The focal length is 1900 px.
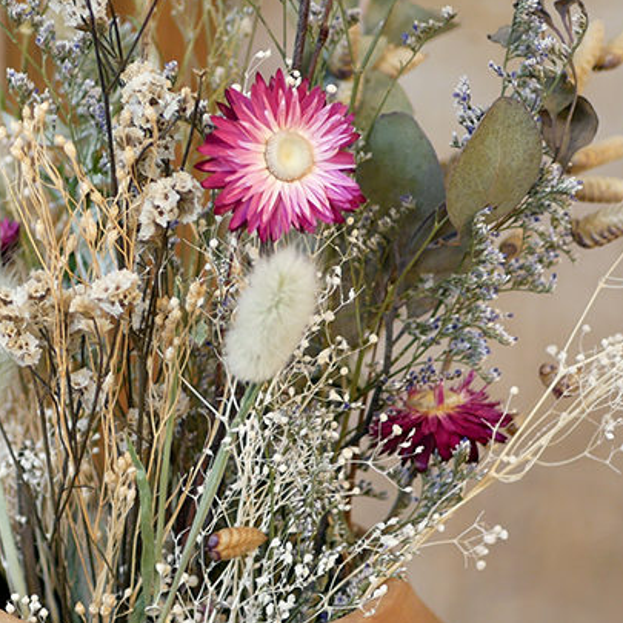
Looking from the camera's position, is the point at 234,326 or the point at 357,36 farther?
the point at 357,36

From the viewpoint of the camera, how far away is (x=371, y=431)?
2.53ft

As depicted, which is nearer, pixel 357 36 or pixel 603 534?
pixel 357 36

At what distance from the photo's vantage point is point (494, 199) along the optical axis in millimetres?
706

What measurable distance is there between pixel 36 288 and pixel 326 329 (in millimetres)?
127

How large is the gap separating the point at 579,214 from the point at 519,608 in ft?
0.69

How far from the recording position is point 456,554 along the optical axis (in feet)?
3.26

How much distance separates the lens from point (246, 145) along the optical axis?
66cm

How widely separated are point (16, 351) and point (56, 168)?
0.11m

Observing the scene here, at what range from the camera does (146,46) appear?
2.55 feet

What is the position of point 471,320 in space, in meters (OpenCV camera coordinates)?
(0.06, 0.00, 0.75)

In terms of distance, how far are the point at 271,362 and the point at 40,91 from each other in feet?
0.72

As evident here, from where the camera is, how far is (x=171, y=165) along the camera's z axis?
0.71 m

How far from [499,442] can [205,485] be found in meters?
0.12

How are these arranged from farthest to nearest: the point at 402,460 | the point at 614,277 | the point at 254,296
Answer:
the point at 614,277 → the point at 402,460 → the point at 254,296

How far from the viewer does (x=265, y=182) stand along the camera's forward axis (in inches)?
25.8

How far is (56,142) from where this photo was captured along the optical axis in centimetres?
70

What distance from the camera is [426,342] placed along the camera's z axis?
768 mm

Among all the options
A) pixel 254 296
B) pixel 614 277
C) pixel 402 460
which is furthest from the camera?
pixel 614 277

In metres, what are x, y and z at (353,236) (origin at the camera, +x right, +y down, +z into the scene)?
(0.02, -0.03, 0.71)

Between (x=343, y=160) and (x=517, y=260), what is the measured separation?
121 mm

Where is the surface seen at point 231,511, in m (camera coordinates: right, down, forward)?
(-0.03, 0.08, 0.76)
